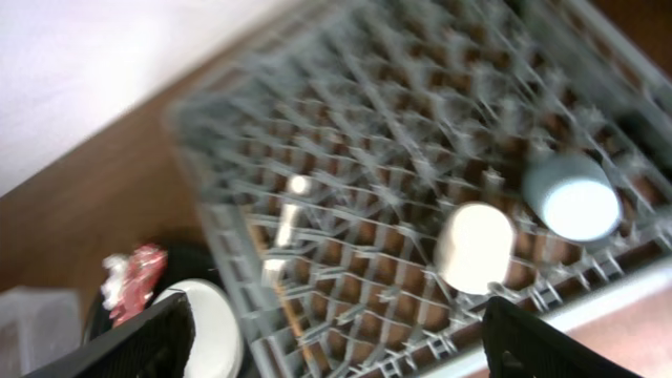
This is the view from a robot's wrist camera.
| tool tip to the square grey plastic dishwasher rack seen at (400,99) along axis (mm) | 411 |
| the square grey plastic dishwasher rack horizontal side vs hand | right |
